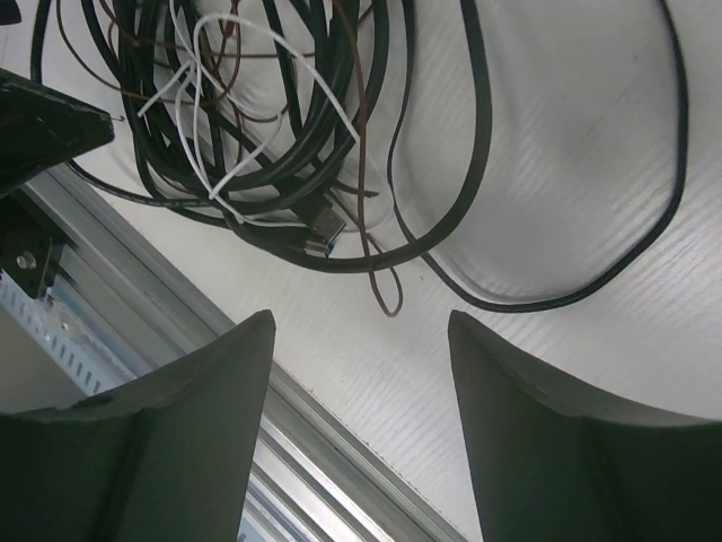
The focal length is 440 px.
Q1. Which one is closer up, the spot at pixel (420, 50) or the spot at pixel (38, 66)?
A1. The spot at pixel (420, 50).

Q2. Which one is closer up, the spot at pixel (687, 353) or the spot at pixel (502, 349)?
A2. The spot at pixel (502, 349).

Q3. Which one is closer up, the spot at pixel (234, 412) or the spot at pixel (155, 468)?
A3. The spot at pixel (155, 468).

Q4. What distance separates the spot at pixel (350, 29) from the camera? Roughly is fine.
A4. 19 cm.

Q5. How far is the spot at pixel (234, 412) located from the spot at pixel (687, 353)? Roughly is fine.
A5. 18 cm.

